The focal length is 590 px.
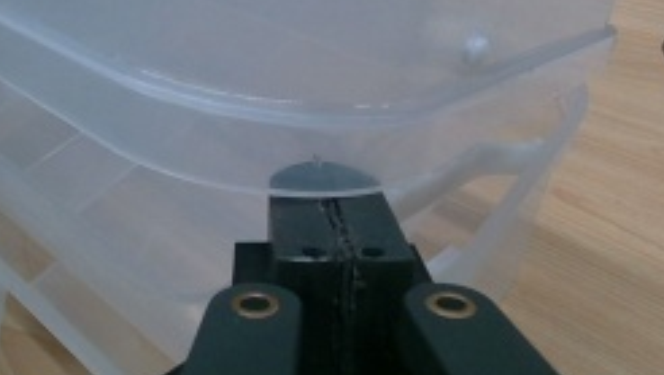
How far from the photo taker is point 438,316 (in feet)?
0.244

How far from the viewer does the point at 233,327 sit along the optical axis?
7.0 cm

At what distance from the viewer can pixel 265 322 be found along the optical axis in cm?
7.1

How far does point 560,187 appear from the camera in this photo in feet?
1.028

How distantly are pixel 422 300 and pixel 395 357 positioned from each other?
1.1 cm

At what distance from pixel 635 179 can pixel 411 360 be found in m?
0.281

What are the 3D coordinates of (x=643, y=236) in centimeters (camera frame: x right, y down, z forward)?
(14.4, 2.2, 29.0)

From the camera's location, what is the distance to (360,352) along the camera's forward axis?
85 mm

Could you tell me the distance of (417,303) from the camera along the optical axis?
7.7 cm

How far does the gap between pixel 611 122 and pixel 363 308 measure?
304 millimetres

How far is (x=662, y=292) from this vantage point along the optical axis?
0.882ft

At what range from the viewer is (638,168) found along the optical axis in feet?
1.045

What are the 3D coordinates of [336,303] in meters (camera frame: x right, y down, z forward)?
(0.000, 0.017, 0.085)

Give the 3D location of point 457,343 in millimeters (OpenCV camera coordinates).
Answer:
(14, 18, 69)

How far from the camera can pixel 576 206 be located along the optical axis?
30.5 centimetres

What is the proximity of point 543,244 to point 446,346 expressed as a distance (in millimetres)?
238
